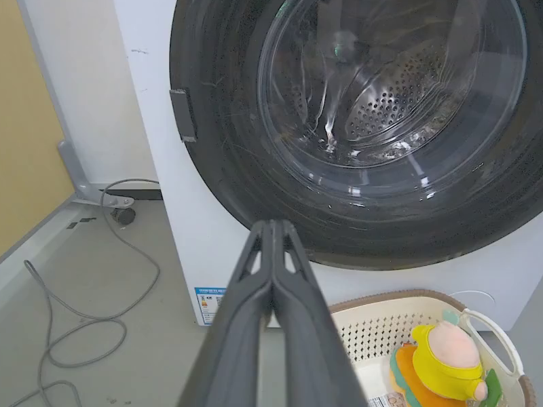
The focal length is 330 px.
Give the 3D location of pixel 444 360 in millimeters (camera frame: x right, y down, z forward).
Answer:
(253, 231, 470)

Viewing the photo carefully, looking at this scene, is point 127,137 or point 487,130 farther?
point 127,137

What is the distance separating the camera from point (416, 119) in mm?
455

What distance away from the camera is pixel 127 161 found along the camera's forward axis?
1126mm

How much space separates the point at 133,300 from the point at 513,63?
2.785 ft

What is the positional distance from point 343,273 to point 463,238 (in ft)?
0.651

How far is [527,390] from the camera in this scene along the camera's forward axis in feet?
1.302

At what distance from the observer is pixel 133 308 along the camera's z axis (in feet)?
2.573

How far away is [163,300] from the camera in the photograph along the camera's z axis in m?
0.798

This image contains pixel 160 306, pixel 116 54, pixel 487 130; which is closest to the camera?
pixel 487 130

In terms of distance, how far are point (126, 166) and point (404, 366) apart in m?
1.012

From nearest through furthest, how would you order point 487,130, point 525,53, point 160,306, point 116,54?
1. point 525,53
2. point 487,130
3. point 160,306
4. point 116,54

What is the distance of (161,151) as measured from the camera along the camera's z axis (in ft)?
1.519

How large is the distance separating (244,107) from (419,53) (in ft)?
0.753

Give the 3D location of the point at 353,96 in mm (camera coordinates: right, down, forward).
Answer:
(111, -145, 450)

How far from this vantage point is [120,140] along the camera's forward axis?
1.086 meters

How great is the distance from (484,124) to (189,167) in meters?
0.401

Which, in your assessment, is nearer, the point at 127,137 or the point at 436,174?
the point at 436,174

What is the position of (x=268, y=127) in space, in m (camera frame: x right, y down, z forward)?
(-0.004, -0.104, 0.454)

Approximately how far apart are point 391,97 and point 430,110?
5.7 cm

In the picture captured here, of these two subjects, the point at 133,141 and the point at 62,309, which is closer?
the point at 62,309

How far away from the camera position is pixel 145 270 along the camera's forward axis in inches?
35.17

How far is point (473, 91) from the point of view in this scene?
425 millimetres
